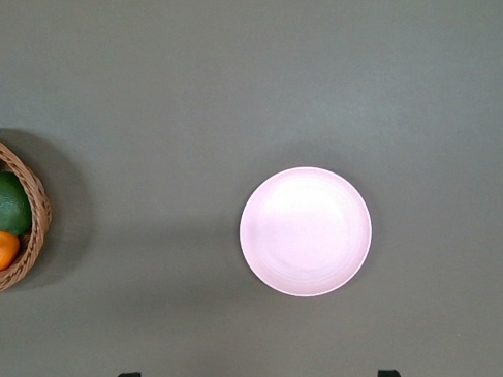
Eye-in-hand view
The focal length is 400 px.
need width of the pink plate
Give it in m.
0.195
Depth reading at the pink plate in m?
0.609
